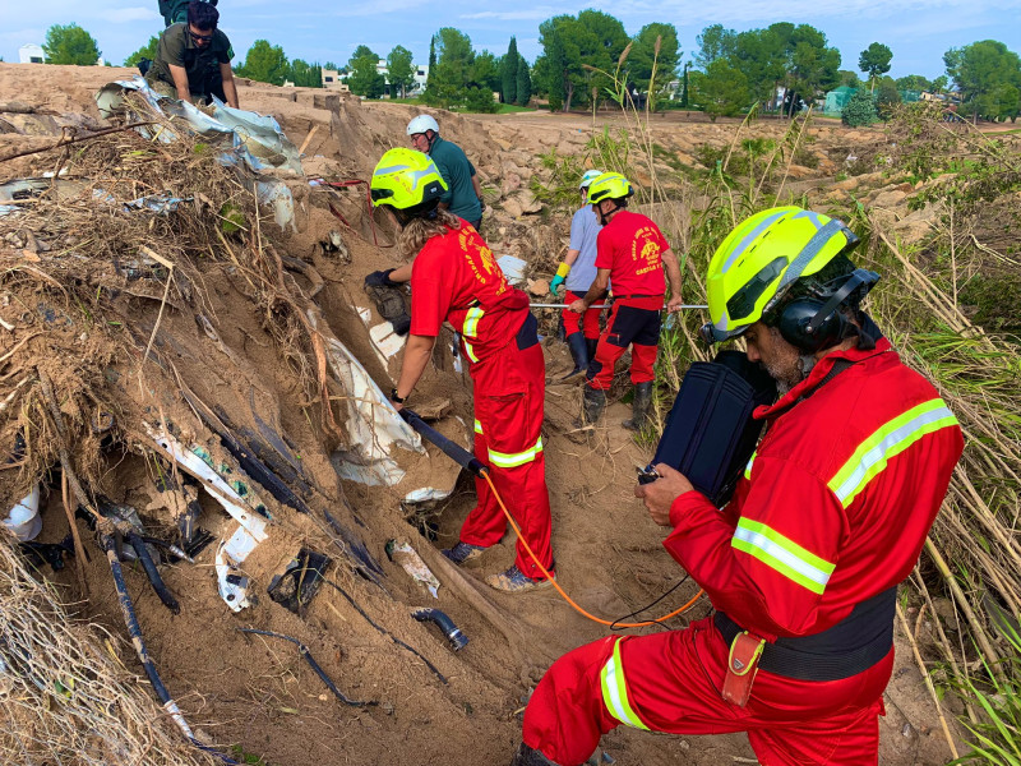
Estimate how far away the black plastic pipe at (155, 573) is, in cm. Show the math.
Opposite edges: (131, 532), (175, 613)
Real size ≈ 33.5 cm
Size in the image = √((175 − 131)² + (613 − 532)²) = 92 px
Focal length ≈ 680 px
Distance from the camera = focal length × real size ÷ size in the image = 680 × 33.5 ÷ 92 = 247.6 cm
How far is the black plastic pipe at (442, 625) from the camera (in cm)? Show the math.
Opposite edges: (416, 607), (465, 645)
Real size ≈ 28.6 cm
Size in the image = √((465 − 416)² + (645 − 607)²) = 62 px
Distance from the camera = focal length × real size ÷ size in the image = 680 × 28.6 ÷ 62 = 313.7 cm
